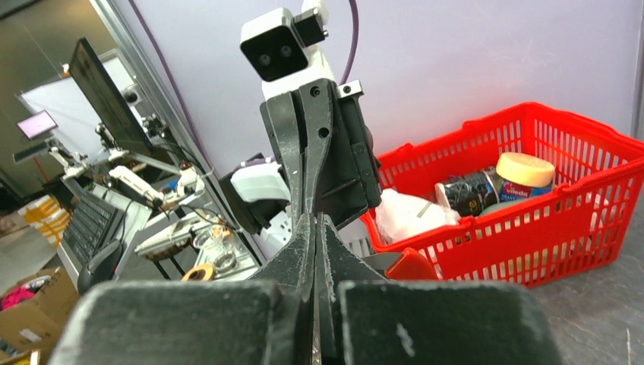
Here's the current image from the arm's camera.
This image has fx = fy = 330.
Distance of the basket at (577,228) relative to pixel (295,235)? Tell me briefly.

roughly 0.607 metres

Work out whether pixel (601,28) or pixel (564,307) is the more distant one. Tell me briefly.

I think pixel (601,28).

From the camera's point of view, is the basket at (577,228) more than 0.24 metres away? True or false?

true

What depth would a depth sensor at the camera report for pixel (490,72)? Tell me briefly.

It's about 0.720 metres away.

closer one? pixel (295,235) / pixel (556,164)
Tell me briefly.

Pixel (295,235), I think.

